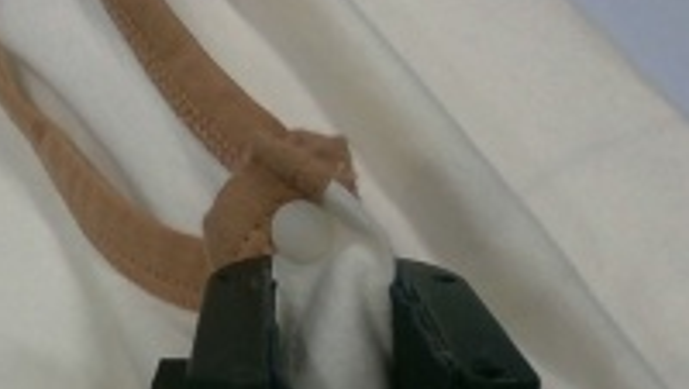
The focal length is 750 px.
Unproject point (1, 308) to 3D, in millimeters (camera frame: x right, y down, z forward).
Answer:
(-71, 23, 146)

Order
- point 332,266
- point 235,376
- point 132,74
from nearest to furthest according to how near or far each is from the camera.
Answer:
point 235,376
point 332,266
point 132,74

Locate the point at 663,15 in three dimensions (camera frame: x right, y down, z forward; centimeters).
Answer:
(7.8, -4.4, 20.1)

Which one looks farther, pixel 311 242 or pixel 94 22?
pixel 94 22

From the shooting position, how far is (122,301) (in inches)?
5.86

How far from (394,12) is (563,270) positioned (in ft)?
0.25

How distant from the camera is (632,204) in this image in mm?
172

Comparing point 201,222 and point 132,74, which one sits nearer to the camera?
point 201,222

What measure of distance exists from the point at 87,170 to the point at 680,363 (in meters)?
0.13

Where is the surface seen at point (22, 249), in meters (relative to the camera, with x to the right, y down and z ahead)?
(-0.069, 0.012, 0.153)

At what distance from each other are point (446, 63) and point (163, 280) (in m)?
0.09

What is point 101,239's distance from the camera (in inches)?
5.97

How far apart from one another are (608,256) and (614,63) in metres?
0.05

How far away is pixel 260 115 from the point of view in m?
0.14

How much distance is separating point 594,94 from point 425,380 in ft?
0.40

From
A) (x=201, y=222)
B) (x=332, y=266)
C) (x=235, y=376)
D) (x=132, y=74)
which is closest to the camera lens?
(x=235, y=376)

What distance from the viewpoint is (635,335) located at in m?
0.16

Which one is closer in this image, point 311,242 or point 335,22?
point 311,242

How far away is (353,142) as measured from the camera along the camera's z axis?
6.64 inches

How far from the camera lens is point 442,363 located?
0.08m

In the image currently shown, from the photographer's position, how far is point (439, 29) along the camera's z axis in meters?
0.19

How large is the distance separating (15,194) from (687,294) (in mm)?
145

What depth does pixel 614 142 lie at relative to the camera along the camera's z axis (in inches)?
7.09
